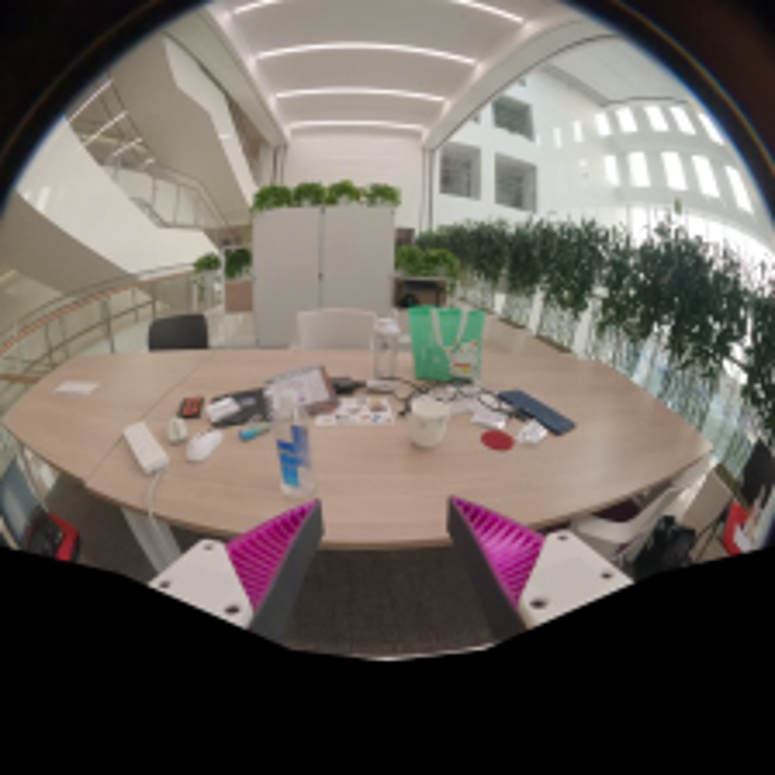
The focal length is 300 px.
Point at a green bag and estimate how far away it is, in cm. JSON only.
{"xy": [444, 340], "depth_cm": 102.8}
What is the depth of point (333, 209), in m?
2.788
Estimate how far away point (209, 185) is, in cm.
422.2
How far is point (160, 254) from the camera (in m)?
3.131
